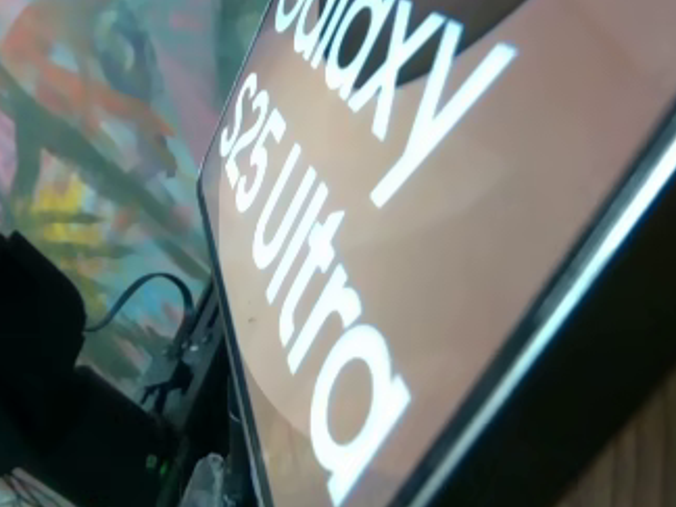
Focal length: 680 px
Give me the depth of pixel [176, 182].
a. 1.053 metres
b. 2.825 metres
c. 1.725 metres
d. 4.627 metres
a. 1.053 metres
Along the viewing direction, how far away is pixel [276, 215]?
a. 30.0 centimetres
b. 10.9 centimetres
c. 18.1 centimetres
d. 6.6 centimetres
d. 6.6 centimetres
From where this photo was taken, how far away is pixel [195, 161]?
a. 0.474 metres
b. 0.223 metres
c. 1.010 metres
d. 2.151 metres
c. 1.010 metres
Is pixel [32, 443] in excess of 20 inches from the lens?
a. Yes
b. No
b. No
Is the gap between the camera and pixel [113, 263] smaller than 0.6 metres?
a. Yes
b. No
b. No
